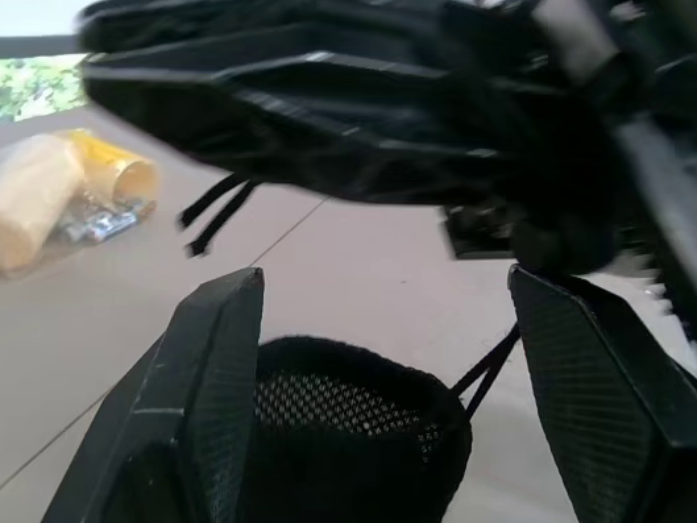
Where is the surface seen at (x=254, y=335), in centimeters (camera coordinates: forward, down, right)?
(9.1, 1.3, -1.6)

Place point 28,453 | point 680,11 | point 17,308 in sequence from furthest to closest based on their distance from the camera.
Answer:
point 17,308 > point 28,453 > point 680,11

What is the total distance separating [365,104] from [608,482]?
0.199 ft

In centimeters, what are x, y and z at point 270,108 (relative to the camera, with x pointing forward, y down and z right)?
(7.0, -2.1, -1.1)

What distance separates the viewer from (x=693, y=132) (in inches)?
3.32

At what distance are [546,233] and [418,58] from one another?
41 millimetres

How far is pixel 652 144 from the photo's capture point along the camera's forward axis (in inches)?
3.29

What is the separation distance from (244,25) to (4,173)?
1.139 ft

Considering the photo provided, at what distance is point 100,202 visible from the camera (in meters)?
0.401

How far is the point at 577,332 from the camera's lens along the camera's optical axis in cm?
7.7

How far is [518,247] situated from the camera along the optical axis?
10.3 cm

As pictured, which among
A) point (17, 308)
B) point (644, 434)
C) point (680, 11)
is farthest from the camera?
point (17, 308)

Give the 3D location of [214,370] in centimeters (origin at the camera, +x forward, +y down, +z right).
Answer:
(6.8, 1.4, -1.8)

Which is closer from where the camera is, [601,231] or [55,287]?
[601,231]

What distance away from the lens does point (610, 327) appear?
0.238 ft

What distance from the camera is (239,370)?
8.0 centimetres

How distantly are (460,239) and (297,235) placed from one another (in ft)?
1.135

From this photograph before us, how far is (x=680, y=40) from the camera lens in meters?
0.081

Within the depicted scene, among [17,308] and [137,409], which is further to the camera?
[17,308]

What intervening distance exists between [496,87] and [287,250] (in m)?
0.367

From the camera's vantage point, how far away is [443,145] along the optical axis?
0.079m

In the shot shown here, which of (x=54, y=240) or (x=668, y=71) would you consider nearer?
(x=668, y=71)

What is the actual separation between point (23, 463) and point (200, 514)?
0.231 meters
